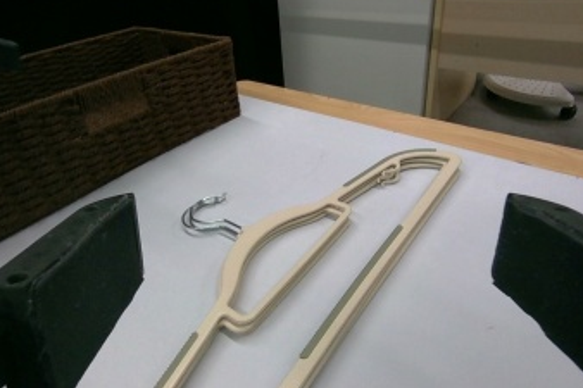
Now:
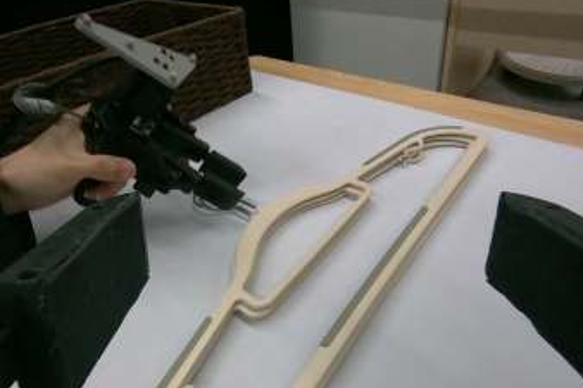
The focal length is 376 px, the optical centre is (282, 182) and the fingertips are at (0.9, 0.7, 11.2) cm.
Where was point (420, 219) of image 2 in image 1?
[395, 237]
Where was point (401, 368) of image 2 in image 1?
[375, 377]
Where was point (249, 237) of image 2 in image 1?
[235, 255]
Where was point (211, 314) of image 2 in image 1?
[197, 330]
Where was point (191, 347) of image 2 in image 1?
[178, 361]
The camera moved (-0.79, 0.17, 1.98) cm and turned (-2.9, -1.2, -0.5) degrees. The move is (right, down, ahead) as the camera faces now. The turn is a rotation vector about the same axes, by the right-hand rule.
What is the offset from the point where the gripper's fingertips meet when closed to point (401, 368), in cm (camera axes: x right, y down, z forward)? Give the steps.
In image 1: (375, 377)
Lens distortion: small
Without the rotation = (375, 377) rotated by (2.9, 1.2, 0.5) degrees = (379, 355)
Shift in x = 379 - 401 = -22 px
Pixels from centre = 379 - 282 = 97 px
Depth = (focal length · move right - pixels from centre · move ahead) / shift = (376 · (-0.79) - 97 · 1.98) / (-22) = (-297.04 - 192.06) / (-22) = -489.1 / (-22) = 22.2 cm
Right of the camera = (x - centre x) · depth / focal length = (401 - 282) · 22.2 / 376 = 7.0 cm
Down from the camera = (y - centre y) · depth / focal length = (368 - 182) · 22.2 / 376 = 11.0 cm
From the fingertips = (right, down, depth) - fingertips = (7.0, 11.0, 22.2) - (0.9, 0.7, 11.2) = (6.1, 10.3, 11.0) cm
Is that point where the fingertips would close? no
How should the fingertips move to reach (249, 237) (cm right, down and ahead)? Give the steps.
In image 1: (235, 255)
Lens distortion: small
Without the rotation = (235, 255) rotated by (2.9, 1.2, 0.5) degrees = (243, 235)
Shift in x = 243 - 249 = -6 px, too small to triangulate
Depth ≈ 31.4 cm
Right of the camera = (x - centre x) · depth / focal length = (249 - 282) · 31.4 / 376 = -2.8 cm
Down from the camera = (y - centre y) · depth / focal length = (237 - 182) · 31.4 / 376 = 4.6 cm
From the fingertips = (right, down, depth) - fingertips = (-2.8, 4.6, 31.4) - (0.9, 0.7, 11.2) = (-3.7, 3.9, 20.2) cm
Is that point where the fingertips would close? no
